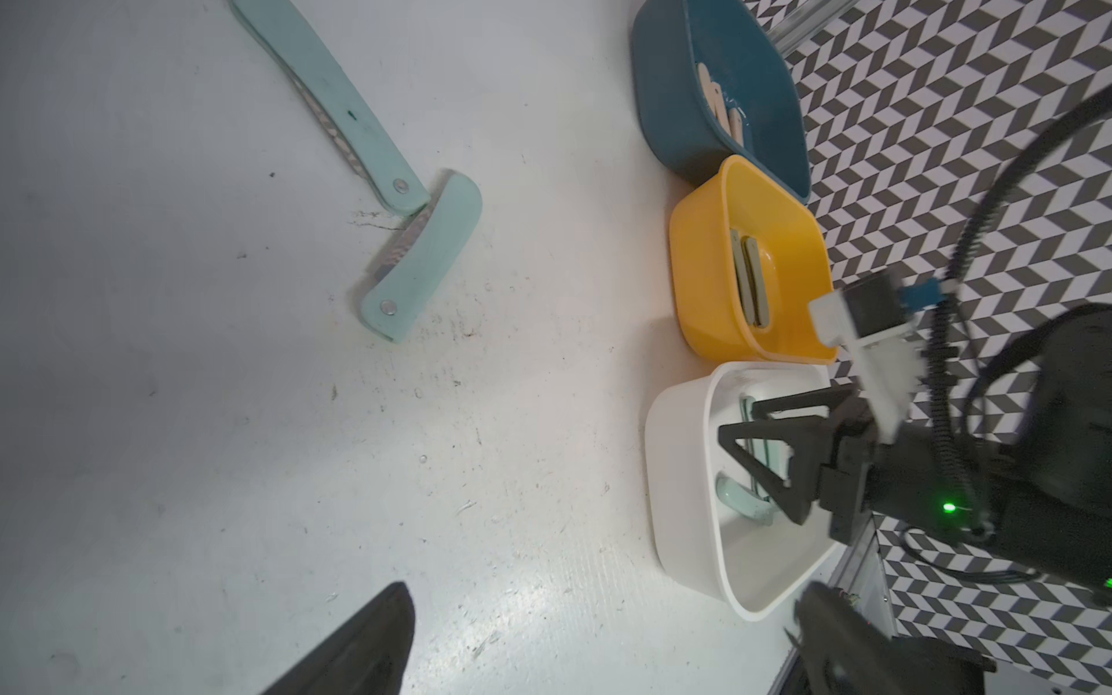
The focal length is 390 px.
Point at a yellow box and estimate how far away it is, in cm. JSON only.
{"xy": [739, 201], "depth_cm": 40.4}
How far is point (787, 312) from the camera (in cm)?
50.4
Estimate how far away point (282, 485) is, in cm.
15.5
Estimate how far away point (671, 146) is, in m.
0.361
